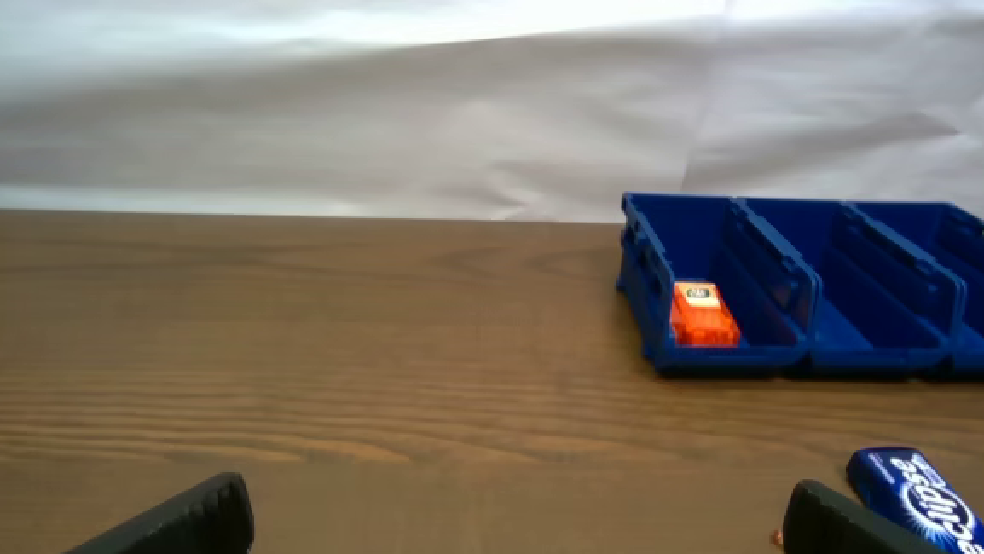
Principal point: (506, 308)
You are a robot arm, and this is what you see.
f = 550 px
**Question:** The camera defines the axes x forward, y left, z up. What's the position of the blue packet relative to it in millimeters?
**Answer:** 271, -211, -100

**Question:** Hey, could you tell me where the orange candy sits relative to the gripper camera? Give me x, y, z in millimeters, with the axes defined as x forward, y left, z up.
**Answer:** 401, -140, -6

